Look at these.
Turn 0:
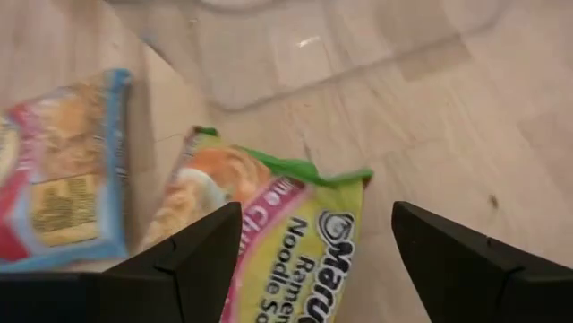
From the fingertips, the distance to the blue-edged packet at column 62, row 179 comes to 17.0 cm.
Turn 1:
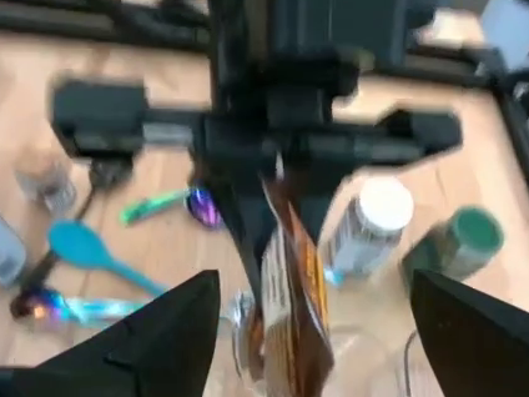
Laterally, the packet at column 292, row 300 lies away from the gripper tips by 0.5 cm left.
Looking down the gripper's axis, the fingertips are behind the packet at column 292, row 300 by 1.7 cm.
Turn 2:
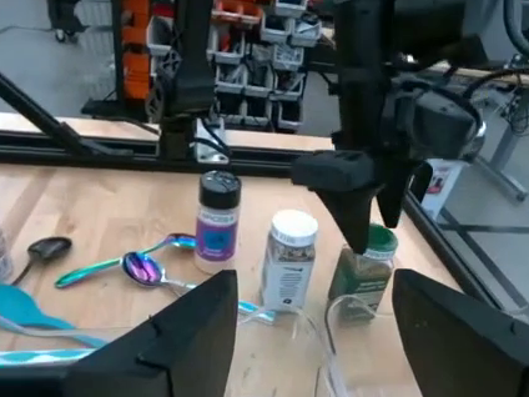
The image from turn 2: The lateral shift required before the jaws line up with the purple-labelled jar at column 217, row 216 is 7.1 cm left.
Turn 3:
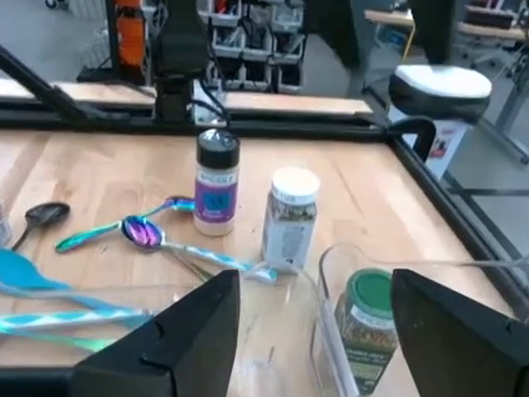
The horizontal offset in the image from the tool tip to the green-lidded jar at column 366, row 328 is 5.0 cm right.
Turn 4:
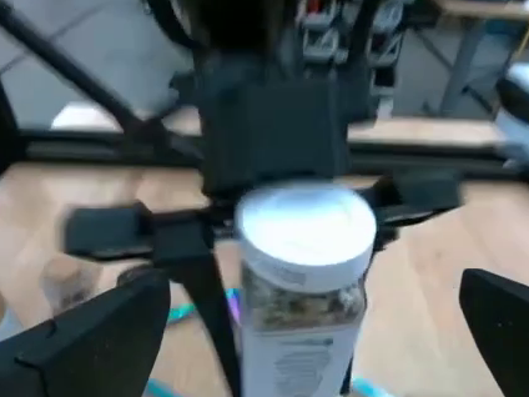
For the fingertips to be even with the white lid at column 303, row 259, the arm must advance 1.3 cm.
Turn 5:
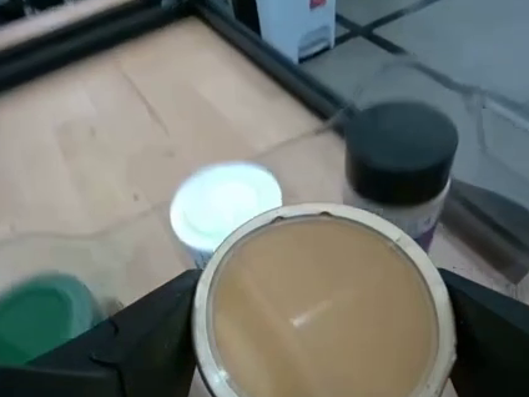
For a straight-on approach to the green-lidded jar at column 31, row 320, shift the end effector 9.4 cm left and 2.6 cm down.
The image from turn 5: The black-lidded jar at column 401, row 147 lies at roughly 15.6 cm from the camera.
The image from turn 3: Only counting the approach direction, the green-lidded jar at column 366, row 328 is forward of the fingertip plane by 13.0 cm.
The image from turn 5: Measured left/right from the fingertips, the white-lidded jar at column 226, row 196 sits 3.0 cm left.
